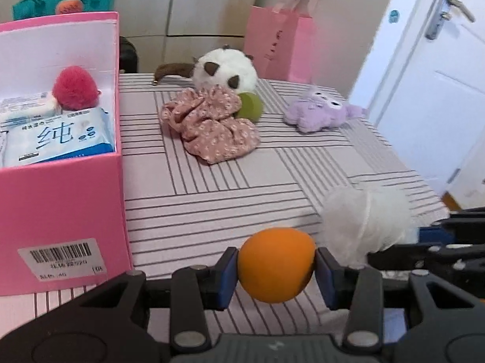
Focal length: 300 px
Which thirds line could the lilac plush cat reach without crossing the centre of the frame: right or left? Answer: right
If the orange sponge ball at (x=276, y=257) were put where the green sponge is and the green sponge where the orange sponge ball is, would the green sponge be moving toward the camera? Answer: yes
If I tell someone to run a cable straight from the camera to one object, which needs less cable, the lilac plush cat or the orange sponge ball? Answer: the orange sponge ball
